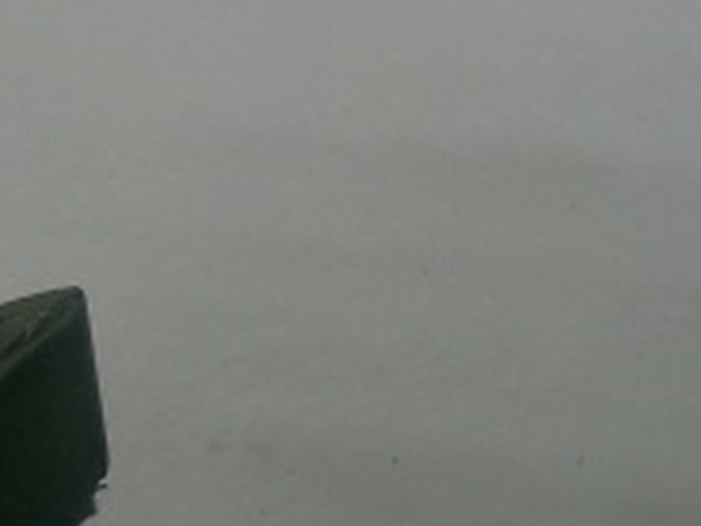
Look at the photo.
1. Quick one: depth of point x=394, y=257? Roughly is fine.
Point x=394, y=257 sits about 6 inches away.
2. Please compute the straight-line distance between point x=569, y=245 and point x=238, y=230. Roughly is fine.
Approximately 2 inches.
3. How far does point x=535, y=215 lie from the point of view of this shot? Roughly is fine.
It's roughly 6 inches from the lens.
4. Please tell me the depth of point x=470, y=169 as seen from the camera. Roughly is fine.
I'd say 6 inches.
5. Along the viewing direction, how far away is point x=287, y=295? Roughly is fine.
Depth: 6 inches.
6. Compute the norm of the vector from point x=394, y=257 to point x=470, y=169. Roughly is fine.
Roughly 1 inch.
